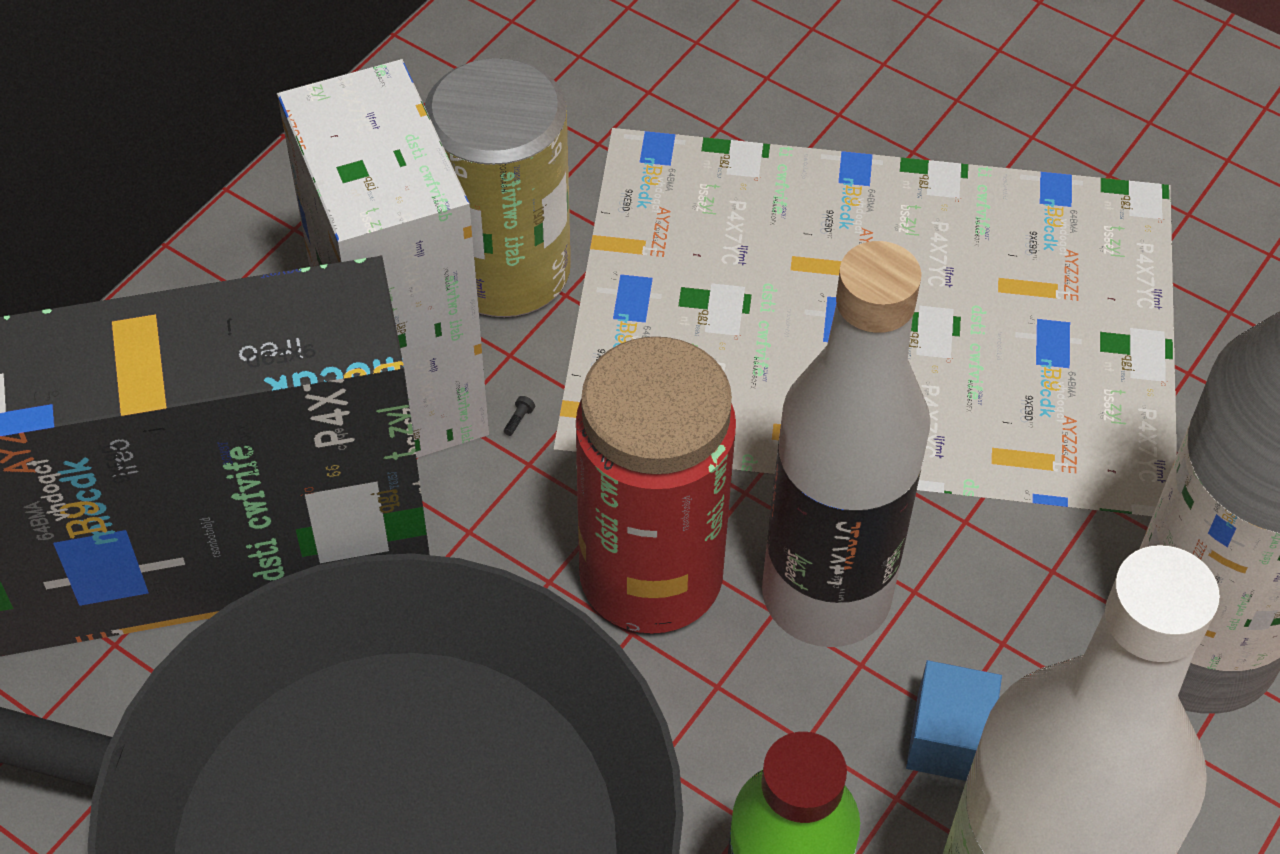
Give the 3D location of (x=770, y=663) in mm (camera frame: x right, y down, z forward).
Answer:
(59, 106, 937)

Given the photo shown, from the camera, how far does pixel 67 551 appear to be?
878 mm

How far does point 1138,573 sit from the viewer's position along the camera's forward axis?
2.020ft

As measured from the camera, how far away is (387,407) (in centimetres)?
84.5

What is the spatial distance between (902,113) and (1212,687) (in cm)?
37.6

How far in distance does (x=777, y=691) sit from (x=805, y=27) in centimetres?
41.6

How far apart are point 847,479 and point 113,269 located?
65.8 cm

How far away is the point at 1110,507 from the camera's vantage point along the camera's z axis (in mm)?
986

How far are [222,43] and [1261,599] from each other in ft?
2.478

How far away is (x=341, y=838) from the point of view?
0.883 m

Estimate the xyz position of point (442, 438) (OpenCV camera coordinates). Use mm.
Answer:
(-94, 5, 993)

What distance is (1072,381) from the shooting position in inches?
40.48

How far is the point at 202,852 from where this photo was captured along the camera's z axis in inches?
34.58

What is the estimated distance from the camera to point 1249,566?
32.50 inches

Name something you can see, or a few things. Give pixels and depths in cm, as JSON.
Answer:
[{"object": "jar", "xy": [654, 483], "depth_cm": 84.0}, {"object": "can", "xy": [509, 178], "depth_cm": 95.8}]

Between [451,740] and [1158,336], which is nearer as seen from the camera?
[451,740]

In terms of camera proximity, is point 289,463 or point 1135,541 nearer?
point 289,463

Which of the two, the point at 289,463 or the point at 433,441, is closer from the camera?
the point at 289,463
